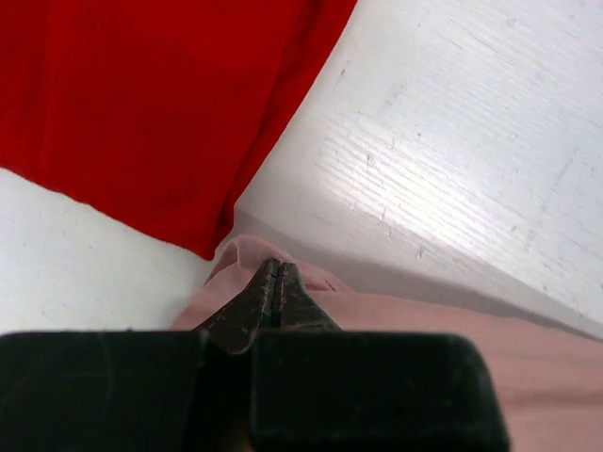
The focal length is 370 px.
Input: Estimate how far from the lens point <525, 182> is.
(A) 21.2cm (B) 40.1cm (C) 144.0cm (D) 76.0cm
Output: (A) 21.2cm
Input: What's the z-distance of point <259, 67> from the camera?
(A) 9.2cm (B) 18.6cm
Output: (B) 18.6cm
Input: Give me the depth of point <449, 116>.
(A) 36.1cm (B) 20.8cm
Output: (B) 20.8cm
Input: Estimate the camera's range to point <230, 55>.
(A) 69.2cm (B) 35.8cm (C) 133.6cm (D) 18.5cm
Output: (D) 18.5cm
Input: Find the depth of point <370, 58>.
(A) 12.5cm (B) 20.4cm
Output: (B) 20.4cm
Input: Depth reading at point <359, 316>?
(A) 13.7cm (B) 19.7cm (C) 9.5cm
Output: (B) 19.7cm
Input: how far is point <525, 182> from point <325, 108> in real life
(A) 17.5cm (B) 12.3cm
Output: (B) 12.3cm
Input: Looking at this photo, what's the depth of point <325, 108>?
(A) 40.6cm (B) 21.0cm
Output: (B) 21.0cm
